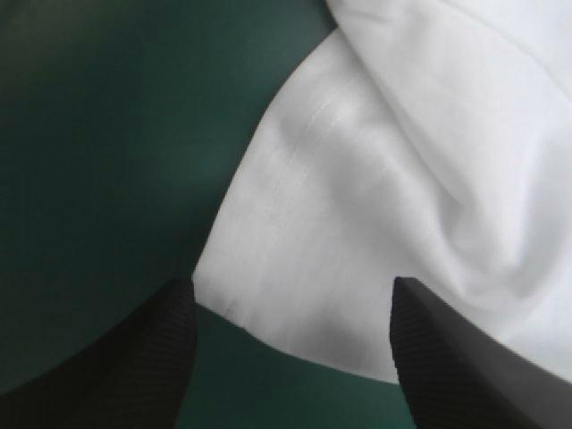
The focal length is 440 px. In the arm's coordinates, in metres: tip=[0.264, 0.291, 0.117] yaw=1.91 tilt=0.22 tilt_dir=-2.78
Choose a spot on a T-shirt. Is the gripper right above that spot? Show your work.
T-shirt: at (357, 224)
Spot straight below the gripper: (289, 279)
Offset right in the picture ≈ 0.022 m
Offset up in the picture ≈ 0.019 m
Picture right, in the arm's axes = (cos(yaw), sin(yaw)) = (cos(1.91), sin(1.91)) = (-0.333, 0.943)
Picture up, in the arm's axes = (-sin(yaw), cos(yaw)) = (-0.943, -0.333)
Move = offset right · picture right + offset up · picture up = 0.022 · (-0.333, 0.943) + 0.019 · (-0.943, -0.333) = (-0.025, 0.014) m
New position = tip + move = (0.264, 0.291) + (-0.025, 0.014) = (0.239, 0.305) m
Length of the move = √((-0.025)² + 0.014²) = 0.029 m
Lined up (within 0.02 m)? 0.029 ≥ 0.02, so no
